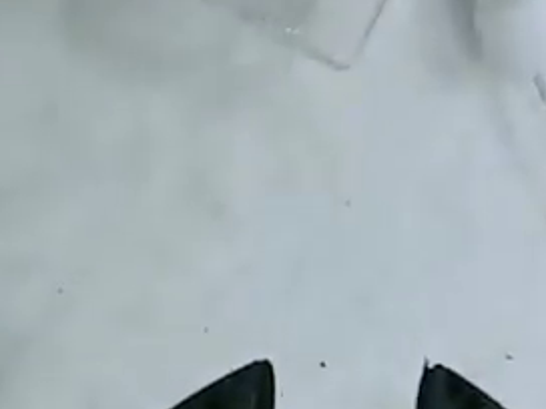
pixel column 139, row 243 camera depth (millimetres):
225
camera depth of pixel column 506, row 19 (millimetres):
228
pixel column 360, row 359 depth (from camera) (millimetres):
233
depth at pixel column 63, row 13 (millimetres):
219
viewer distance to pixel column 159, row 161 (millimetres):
224
